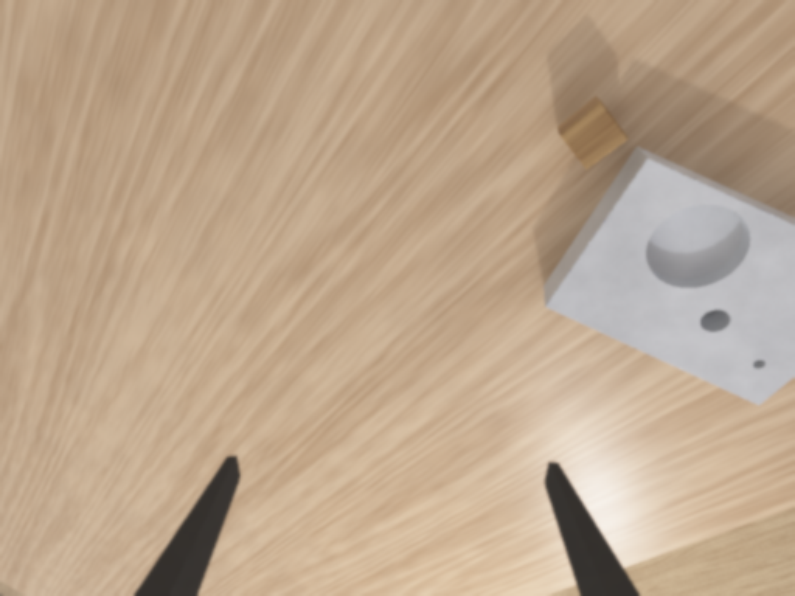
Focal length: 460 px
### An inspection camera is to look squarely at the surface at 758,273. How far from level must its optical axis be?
90°

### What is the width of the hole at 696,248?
2.2 in

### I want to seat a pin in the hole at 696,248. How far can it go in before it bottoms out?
0.5 in

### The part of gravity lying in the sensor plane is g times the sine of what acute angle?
33°

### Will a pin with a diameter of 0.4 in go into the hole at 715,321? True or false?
True

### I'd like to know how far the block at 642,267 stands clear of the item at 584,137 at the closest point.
0.6 in

